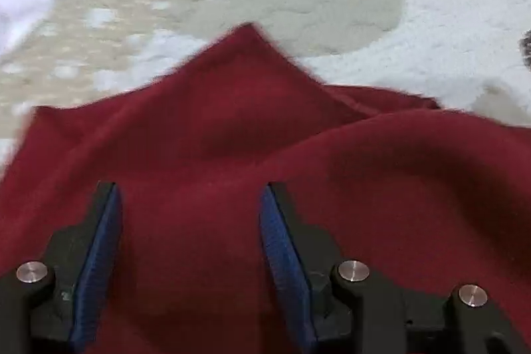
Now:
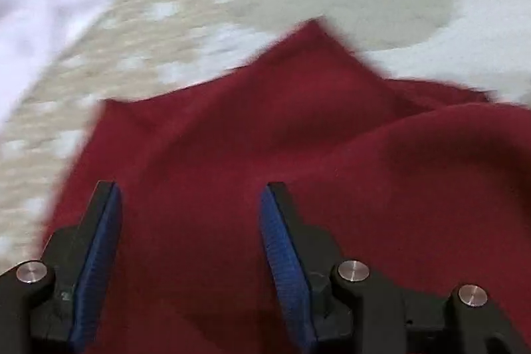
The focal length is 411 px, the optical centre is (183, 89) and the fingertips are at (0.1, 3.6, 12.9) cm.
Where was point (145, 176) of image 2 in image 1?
[68, 186]
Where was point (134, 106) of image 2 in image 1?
[66, 113]
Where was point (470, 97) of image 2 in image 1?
[415, 103]
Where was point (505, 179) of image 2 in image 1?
[457, 187]
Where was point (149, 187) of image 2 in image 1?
[81, 194]
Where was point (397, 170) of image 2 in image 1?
[339, 178]
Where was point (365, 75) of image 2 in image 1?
[303, 81]
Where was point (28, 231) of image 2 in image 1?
out of view
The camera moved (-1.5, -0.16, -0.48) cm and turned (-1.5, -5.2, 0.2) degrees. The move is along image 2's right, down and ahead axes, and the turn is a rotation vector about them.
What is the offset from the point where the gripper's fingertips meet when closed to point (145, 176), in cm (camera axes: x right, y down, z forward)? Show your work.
In image 1: (68, 186)
Lens distortion: too large to triangulate
Depth ≈ 16.0 cm
Right of the camera = (x − centre x) × depth / focal length = (145 − 183) × 16.0 / 411 = -1.5 cm
Down from the camera = (y − centre y) × depth / focal length = (176 − 89) × 16.0 / 411 = 3.4 cm
Offset = (right, down, depth) − fingertips = (-1.5, 3.4, 16.0) − (0.1, 3.6, 12.9) = (-1.6, -0.2, 3.1) cm
Would closing now pinch that exact spot? no
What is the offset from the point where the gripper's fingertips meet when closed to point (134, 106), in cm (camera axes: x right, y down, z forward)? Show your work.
In image 1: (66, 113)
Lens distortion: too large to triangulate
Depth ≈ 19.8 cm
Right of the camera = (x − centre x) × depth / focal length = (134 − 183) × 19.8 / 411 = -2.4 cm
Down from the camera = (y − centre y) × depth / focal length = (106 − 89) × 19.8 / 411 = 0.8 cm
Offset = (right, down, depth) − fingertips = (-2.4, 0.8, 19.8) − (0.1, 3.6, 12.9) = (-2.5, -2.8, 6.9) cm
Would closing now pinch that exact spot? no
